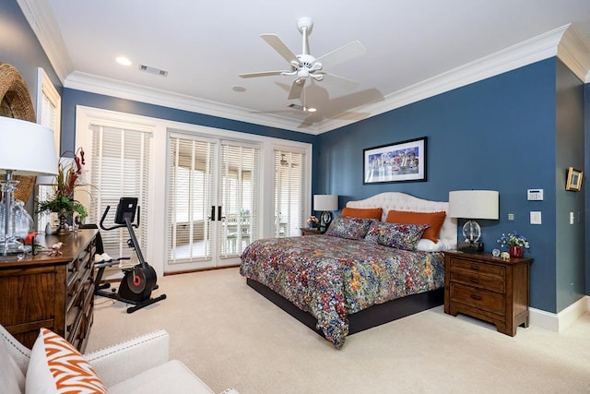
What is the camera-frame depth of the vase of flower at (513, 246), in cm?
298.0
